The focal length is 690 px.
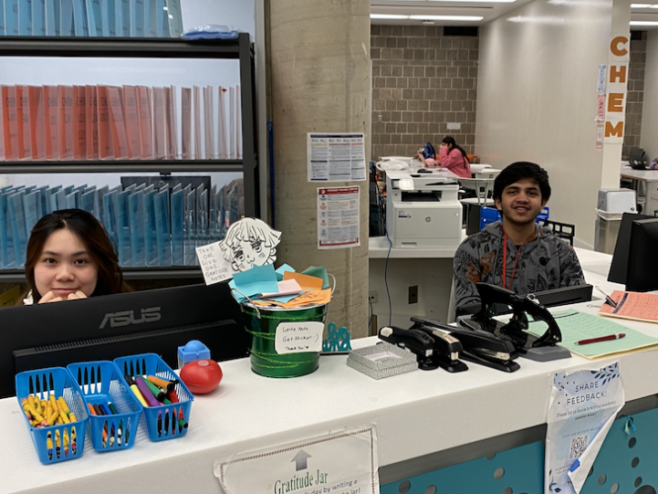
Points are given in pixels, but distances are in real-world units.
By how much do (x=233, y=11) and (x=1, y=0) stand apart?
3.06ft

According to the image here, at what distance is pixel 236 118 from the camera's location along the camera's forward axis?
9.36 ft

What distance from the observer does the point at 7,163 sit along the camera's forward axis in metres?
2.77

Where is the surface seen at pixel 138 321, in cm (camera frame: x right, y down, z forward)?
(-36, 14, 133)

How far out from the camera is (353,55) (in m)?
2.73

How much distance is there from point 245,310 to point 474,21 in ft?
36.7

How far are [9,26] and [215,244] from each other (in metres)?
1.90

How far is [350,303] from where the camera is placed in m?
2.96

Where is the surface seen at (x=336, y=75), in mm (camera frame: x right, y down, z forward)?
(31, -682, 2729)

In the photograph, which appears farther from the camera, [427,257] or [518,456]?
[427,257]

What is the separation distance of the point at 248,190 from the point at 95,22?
2.81ft

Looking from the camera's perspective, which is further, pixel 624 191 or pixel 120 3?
pixel 624 191

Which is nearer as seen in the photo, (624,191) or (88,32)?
(88,32)

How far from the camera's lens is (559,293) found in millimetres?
1765

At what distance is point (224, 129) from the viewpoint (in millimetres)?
2854

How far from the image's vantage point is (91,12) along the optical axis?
268cm

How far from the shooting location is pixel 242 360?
135 cm

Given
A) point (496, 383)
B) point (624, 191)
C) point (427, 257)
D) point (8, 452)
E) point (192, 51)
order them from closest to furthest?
1. point (8, 452)
2. point (496, 383)
3. point (192, 51)
4. point (427, 257)
5. point (624, 191)

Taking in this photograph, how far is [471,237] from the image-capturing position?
2789 mm

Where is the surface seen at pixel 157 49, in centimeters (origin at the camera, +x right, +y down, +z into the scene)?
(-65, -75, 267)

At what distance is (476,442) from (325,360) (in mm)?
328

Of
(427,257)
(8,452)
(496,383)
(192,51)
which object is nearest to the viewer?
(8,452)

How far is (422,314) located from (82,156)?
2.27m
